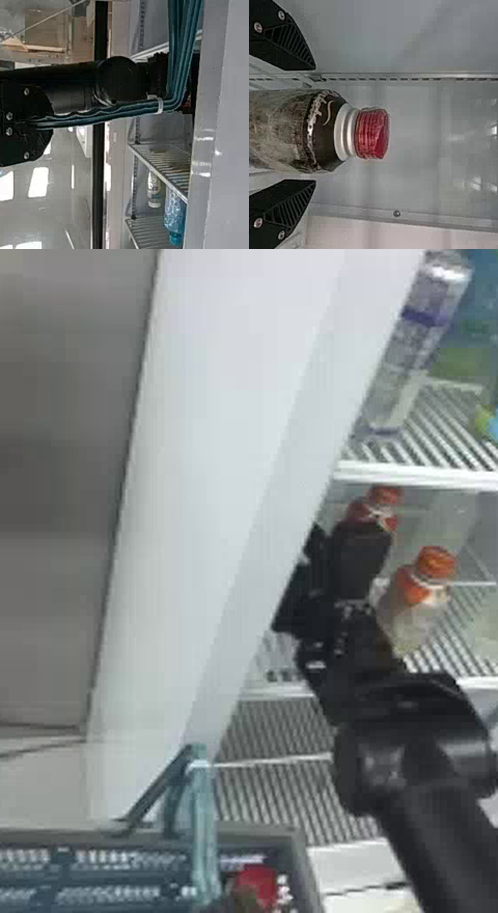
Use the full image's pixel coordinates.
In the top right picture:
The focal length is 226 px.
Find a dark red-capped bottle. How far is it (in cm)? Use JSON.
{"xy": [269, 129], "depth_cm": 14.9}
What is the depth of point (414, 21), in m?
0.170
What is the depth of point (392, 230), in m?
0.290
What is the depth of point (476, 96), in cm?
30.3
